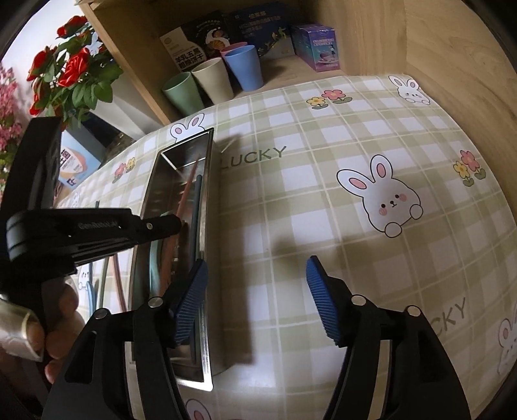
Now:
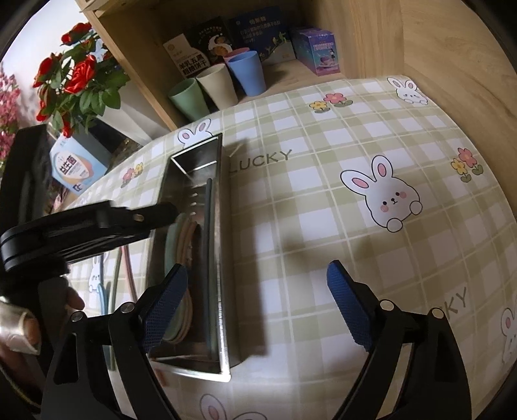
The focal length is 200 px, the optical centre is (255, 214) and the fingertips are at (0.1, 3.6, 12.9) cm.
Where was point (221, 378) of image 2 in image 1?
[202, 386]
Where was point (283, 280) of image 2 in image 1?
[272, 286]
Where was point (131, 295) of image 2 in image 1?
[117, 294]
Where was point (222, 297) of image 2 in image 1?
[207, 300]
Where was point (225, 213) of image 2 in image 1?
[212, 212]
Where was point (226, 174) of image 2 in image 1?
[217, 170]
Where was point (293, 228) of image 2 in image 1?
[284, 231]
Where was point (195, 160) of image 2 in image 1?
[186, 155]
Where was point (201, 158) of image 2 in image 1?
[191, 153]
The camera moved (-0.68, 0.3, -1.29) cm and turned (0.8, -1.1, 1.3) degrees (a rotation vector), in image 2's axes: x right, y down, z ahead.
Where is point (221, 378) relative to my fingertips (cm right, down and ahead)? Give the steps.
In image 1: (202, 386)
Lens distortion: too large to triangulate
Estimated depth ≈ 11.5 cm
Right of the camera ≈ -2.6 cm
Down from the camera ≈ 12.7 cm
From the fingertips = (right, down, depth) - fingertips = (-2.6, 12.7, 11.5) - (0.1, 3.6, 12.9) = (-2.7, 9.1, -1.4) cm
Between the fingers? no
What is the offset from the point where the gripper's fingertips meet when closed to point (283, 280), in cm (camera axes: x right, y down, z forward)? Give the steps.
In image 1: (272, 286)
Lens distortion: small
Corrected for the turn = (272, 286) rotated by (-0.8, 1.1, -1.3) degrees = (278, 289)
Parallax in y = 289 - 280 = 9 px, too small to triangulate
Estimated depth ≈ 17.8 cm
Right of the camera ≈ 2.7 cm
Down from the camera ≈ 6.2 cm
From the fingertips = (right, down, depth) - fingertips = (2.7, 6.2, 17.8) - (0.1, 3.6, 12.9) = (2.6, 2.6, 4.9) cm
Between the fingers? no
